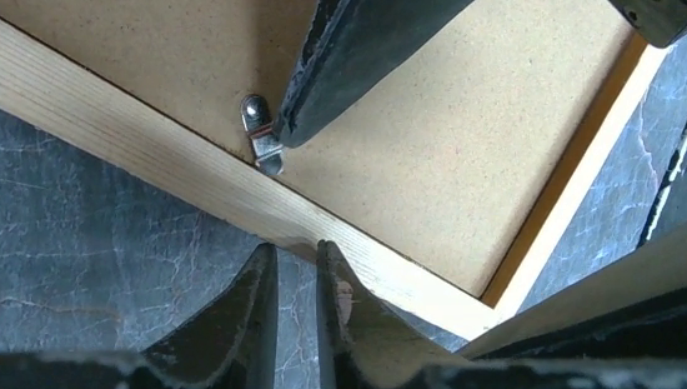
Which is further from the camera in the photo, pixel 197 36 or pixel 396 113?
pixel 396 113

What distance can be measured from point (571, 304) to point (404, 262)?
0.07 meters

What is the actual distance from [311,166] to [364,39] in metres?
0.05

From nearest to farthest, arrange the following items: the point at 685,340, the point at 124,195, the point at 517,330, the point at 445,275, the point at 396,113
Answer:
the point at 685,340
the point at 517,330
the point at 124,195
the point at 396,113
the point at 445,275

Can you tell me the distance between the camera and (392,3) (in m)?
0.11

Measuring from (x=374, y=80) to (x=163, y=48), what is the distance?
0.05 meters

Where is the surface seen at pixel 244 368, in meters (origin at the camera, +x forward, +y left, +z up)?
(0.069, 0.013, -0.022)

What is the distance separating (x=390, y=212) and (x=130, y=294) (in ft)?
0.27

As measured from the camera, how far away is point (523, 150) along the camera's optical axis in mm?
201

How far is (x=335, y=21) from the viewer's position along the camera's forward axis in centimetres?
10.5

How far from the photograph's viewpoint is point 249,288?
0.345 ft

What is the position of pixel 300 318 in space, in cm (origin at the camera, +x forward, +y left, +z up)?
(18.1, 1.5, -4.1)

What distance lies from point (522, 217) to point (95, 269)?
0.15m

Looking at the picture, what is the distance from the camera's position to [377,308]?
98 mm

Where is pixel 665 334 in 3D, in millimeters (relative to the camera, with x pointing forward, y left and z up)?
(78, -44, -19)

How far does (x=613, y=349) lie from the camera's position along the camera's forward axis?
8.4cm

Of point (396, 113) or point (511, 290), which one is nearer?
point (396, 113)

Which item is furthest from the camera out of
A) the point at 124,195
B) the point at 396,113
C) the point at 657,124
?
the point at 657,124

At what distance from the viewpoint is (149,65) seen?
11.9cm

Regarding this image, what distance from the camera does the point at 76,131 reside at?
0.10m

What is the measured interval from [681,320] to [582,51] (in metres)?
0.15

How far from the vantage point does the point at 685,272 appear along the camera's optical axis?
0.270 feet

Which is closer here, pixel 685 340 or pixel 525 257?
pixel 685 340
